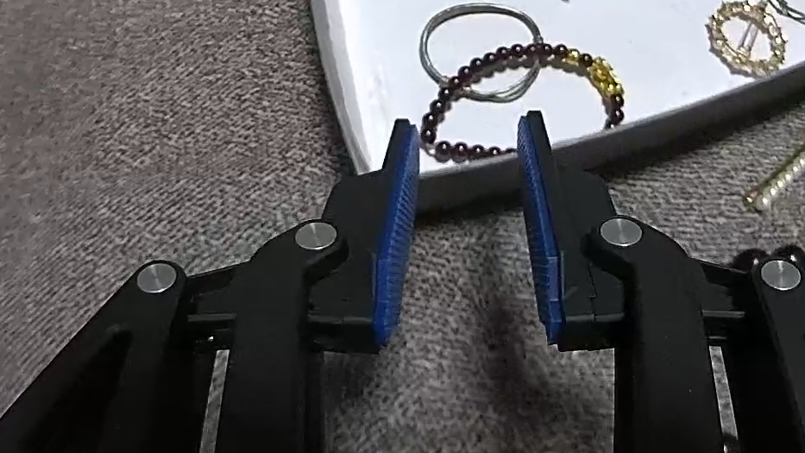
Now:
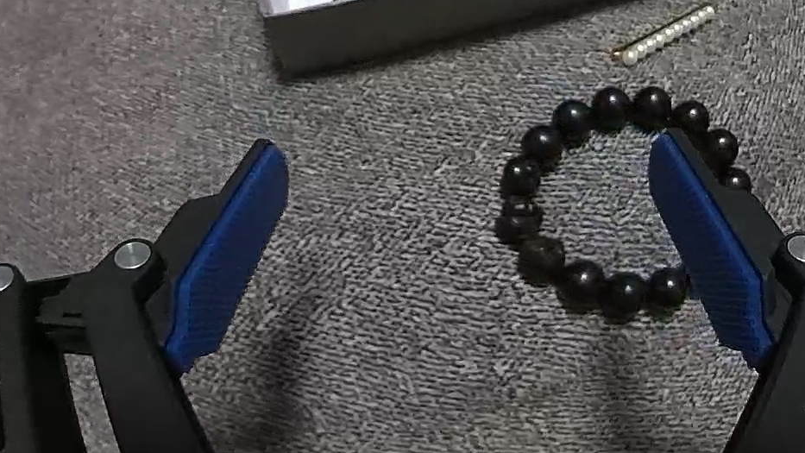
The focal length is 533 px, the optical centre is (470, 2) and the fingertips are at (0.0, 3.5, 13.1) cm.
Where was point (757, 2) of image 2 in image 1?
out of view
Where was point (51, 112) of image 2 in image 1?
[48, 239]
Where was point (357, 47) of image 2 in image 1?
[470, 198]
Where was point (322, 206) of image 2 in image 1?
[451, 411]
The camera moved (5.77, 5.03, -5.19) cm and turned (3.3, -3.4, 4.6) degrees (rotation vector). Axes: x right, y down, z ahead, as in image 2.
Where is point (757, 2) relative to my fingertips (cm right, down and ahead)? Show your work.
Same point in image 1: out of view, so can't triangulate
Estimated depth ≈ 22.5 cm
Right of the camera ≈ 13.5 cm
Down from the camera ≈ 0.0 cm
From the fingertips = (right, down, depth) - fingertips = (13.5, 0.0, 22.5) - (0.0, 3.5, 13.1) = (13.5, -3.5, 9.4) cm
Between the fingers? no
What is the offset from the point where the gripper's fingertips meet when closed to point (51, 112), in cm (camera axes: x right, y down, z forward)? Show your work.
Same point in image 1: (48, 239)
Lens distortion: too large to triangulate
Estimated depth ≈ 18.2 cm
Right of the camera ≈ -19.0 cm
Down from the camera ≈ 5.0 cm
From the fingertips = (right, down, depth) - fingertips = (-19.0, 5.0, 18.2) - (0.0, 3.5, 13.1) = (-19.0, 1.5, 5.1) cm
Between the fingers? no
